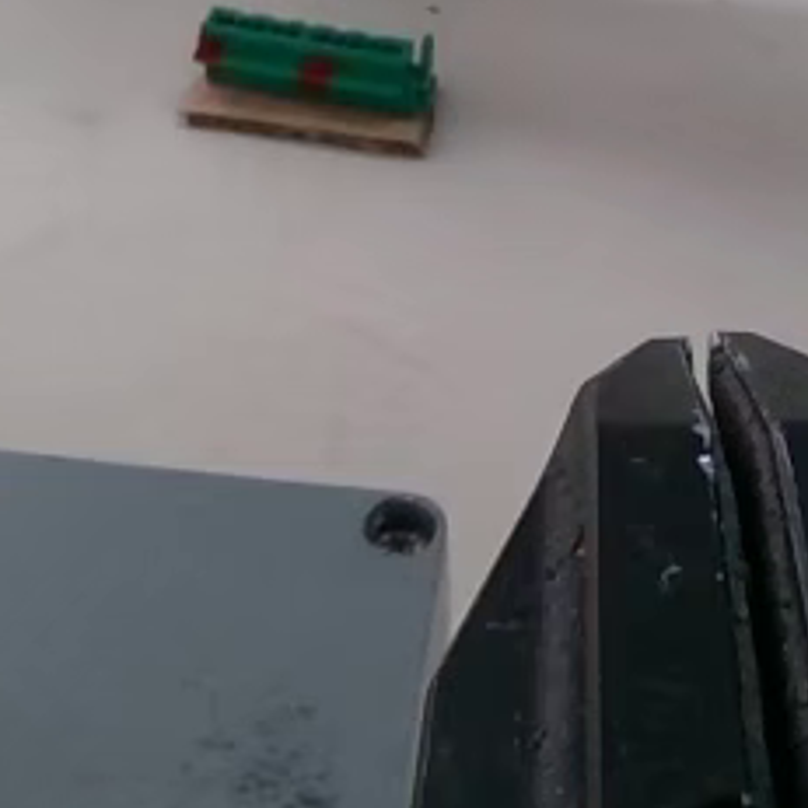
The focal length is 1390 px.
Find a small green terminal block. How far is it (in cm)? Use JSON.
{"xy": [264, 54], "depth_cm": 28.1}
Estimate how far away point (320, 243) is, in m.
0.261
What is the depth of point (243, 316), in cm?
24.5
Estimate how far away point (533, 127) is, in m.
0.293
